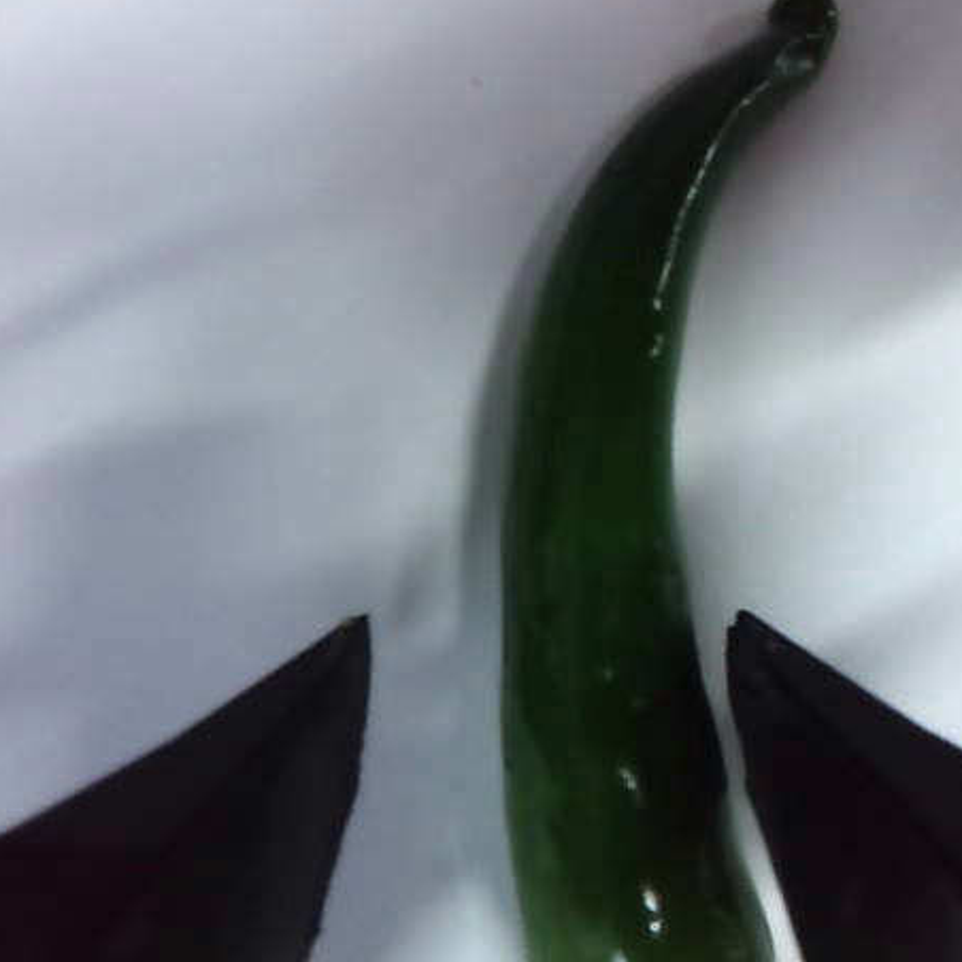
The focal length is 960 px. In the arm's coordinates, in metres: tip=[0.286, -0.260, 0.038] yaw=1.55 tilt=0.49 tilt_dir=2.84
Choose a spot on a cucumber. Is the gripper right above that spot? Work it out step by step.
Cucumber: at (599, 558)
Going straight down, the gripper lands at: (549, 647)
Gap right in the image ≈ 0.005 m
Gap up in the image ≈ 0.012 m
Image right, in the arm's axes = (cos(yaw), sin(yaw)) = (cos(1.55), sin(1.55)) = (0.021, 1.000)
Image up, in the arm's axes = (-sin(yaw), cos(yaw)) = (-1.000, 0.021)
Move = gap right × image right + gap up × image up = 0.005 × (0.021, 1.000) + 0.012 × (-1.000, 0.021) = (-0.012, 0.005) m
New position = tip + move = (0.286, -0.260) + (-0.012, 0.005) = (0.274, -0.255) m
Distance to move = √((-0.012)² + 0.005²) = 0.013 m
Lined up (within 0.02 m)? 0.013 < 0.02, so yes
